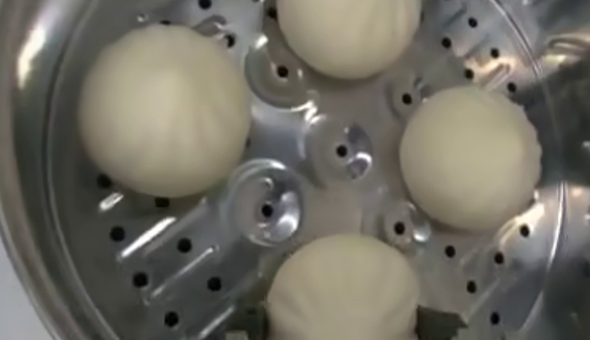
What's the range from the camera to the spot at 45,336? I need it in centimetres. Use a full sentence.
Relative to the camera, the spot at 45,336 sits at a depth of 35.6 centimeters.

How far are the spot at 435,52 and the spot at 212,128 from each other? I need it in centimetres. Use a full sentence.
In the real scene, the spot at 435,52 and the spot at 212,128 are separated by 13.9 centimeters, point to point.

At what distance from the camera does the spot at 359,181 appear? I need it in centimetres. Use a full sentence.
By my estimate, the spot at 359,181 is 26.6 centimeters from the camera.

